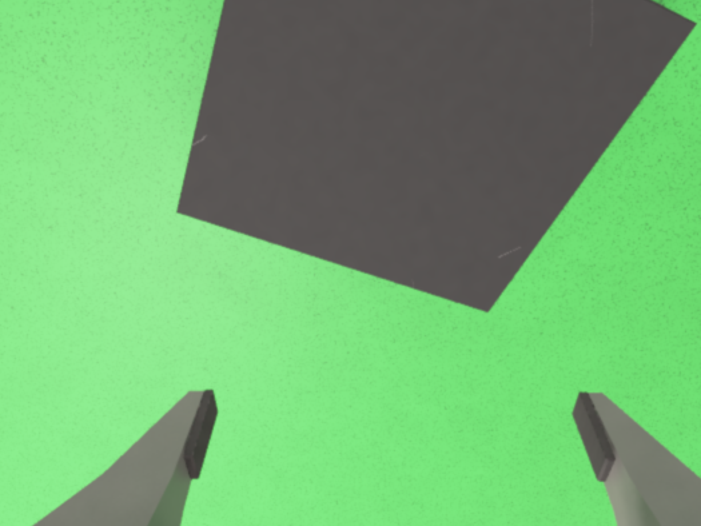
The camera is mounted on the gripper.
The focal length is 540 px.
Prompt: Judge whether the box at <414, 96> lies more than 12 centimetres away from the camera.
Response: yes

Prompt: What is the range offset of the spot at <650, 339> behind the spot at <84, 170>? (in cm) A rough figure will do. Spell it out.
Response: eight centimetres

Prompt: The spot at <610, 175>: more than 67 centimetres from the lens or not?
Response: no

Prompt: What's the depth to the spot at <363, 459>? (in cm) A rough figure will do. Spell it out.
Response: fifty-nine centimetres

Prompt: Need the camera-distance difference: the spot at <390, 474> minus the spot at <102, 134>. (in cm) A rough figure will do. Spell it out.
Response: twenty-four centimetres

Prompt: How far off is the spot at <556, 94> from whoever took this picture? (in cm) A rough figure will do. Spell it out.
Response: twenty-six centimetres

